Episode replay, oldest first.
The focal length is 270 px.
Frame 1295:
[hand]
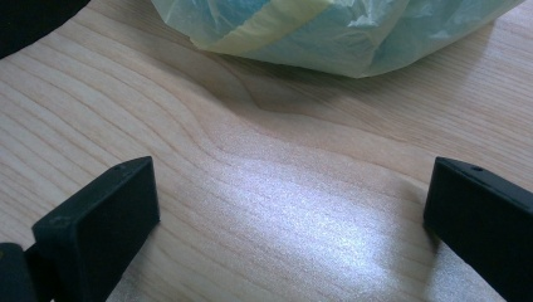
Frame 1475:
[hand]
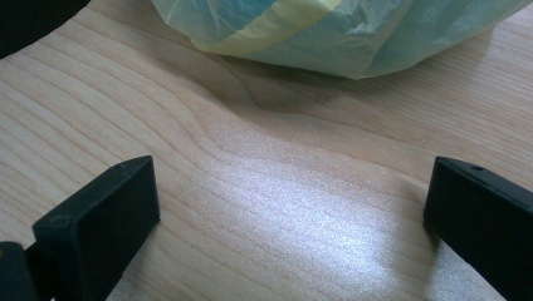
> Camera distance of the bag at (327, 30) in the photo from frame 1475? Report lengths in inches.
Around 3.4 in.
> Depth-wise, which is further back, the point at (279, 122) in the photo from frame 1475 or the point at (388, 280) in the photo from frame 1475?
The point at (279, 122) in the photo from frame 1475.
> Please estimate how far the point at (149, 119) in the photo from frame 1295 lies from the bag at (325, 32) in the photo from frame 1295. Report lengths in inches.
Around 3.1 in.
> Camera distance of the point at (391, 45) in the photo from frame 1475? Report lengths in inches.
It's 4.1 in away.
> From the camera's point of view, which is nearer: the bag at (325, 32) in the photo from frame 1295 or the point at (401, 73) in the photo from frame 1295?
The nearer one is the bag at (325, 32) in the photo from frame 1295.
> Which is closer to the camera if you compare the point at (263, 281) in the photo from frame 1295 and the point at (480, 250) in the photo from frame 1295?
The point at (480, 250) in the photo from frame 1295 is closest.
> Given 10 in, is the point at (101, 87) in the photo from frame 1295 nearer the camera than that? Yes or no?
Yes
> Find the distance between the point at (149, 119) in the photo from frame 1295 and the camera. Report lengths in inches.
It's roughly 4.5 in from the lens.
